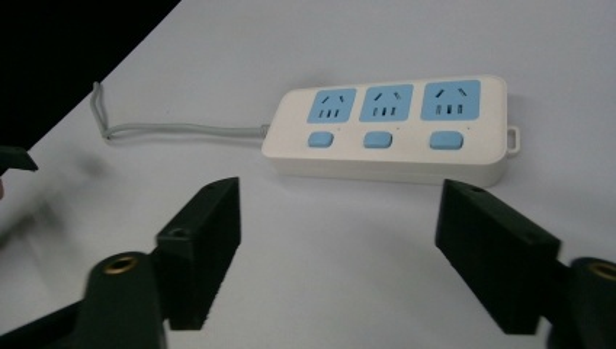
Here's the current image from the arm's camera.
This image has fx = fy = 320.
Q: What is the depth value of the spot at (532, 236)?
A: About 6.7 centimetres.
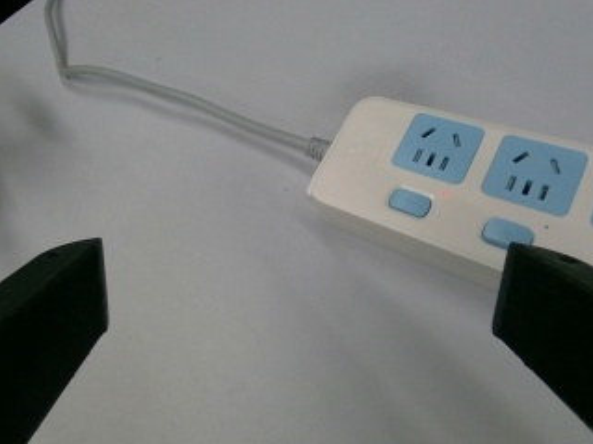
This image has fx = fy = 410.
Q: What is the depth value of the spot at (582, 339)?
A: About 7.7 centimetres.
